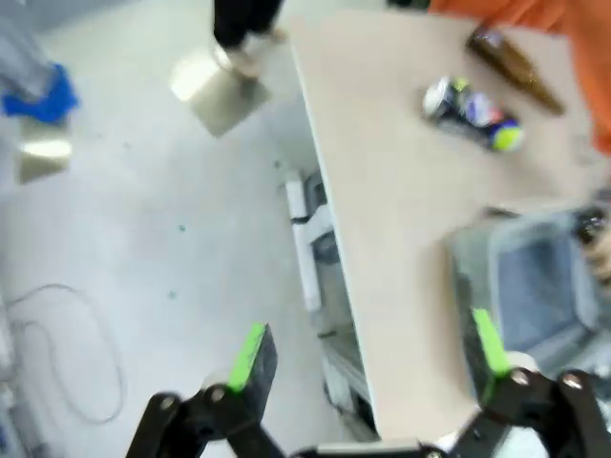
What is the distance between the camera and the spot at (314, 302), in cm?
117.1 cm
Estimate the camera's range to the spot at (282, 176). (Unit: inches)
49.2 in
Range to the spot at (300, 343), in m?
1.177 m
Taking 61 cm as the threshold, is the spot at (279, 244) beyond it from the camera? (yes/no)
yes
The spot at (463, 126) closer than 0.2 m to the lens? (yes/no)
no
